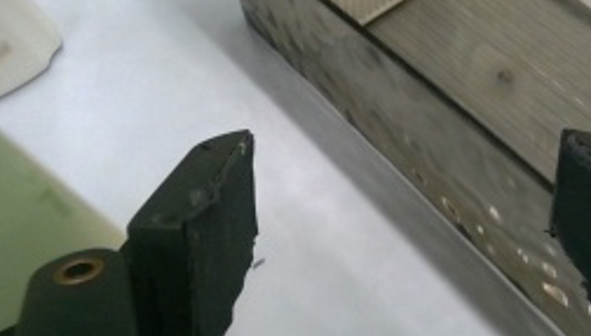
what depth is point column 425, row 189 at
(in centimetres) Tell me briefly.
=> Depth: 21.3 centimeters.
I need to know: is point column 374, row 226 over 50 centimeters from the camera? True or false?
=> false
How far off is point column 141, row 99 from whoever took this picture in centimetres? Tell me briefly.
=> Approximately 27.2 centimeters.
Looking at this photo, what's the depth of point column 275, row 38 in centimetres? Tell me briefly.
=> Approximately 25.9 centimeters.
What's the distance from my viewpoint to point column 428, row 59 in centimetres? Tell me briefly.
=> Depth: 25.6 centimeters.
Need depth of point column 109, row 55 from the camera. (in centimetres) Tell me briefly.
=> Roughly 29.0 centimeters.
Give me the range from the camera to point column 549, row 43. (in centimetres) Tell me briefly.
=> Roughly 25.0 centimeters from the viewpoint.
